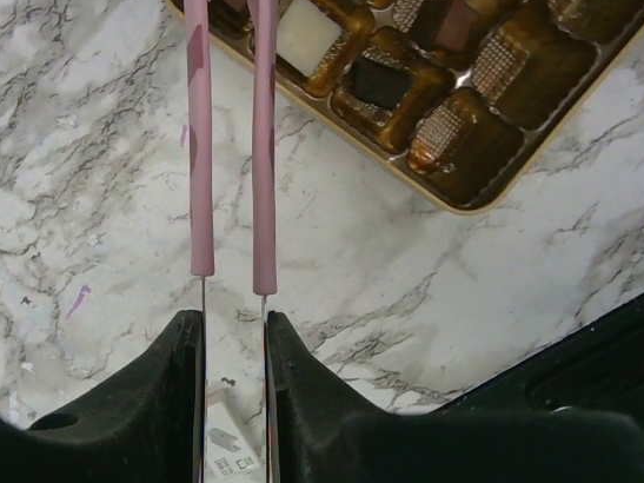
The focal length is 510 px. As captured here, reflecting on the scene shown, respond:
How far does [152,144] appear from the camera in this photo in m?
0.28

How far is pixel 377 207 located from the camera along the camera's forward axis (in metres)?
0.30

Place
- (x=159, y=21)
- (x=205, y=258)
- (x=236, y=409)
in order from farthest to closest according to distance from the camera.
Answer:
(x=236, y=409)
(x=159, y=21)
(x=205, y=258)

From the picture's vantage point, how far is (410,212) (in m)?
0.30

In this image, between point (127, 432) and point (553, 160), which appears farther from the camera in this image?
point (553, 160)

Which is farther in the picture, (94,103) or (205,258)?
(94,103)

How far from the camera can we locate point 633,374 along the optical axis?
0.33 m

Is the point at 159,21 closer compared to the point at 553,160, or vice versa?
the point at 159,21

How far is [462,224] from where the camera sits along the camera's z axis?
1.001ft

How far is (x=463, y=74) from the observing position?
22.7 centimetres

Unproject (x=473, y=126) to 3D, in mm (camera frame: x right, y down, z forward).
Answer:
(79, -60, 283)

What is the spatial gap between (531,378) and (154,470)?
31.2 cm

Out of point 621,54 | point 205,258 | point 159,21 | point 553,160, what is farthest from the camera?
point 553,160

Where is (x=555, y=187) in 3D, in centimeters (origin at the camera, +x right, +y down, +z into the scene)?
(12.8, -2.9, 30.4)

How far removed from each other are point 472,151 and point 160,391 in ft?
0.75

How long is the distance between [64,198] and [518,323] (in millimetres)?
282

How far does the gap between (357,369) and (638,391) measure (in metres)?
0.17

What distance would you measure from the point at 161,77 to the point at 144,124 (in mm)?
27

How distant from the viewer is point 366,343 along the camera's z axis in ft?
1.05

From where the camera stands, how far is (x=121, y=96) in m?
0.27

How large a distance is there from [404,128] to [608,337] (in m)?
0.19

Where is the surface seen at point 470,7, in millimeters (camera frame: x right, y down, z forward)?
(63, -101, 233)

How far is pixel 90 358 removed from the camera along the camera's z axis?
0.31 meters
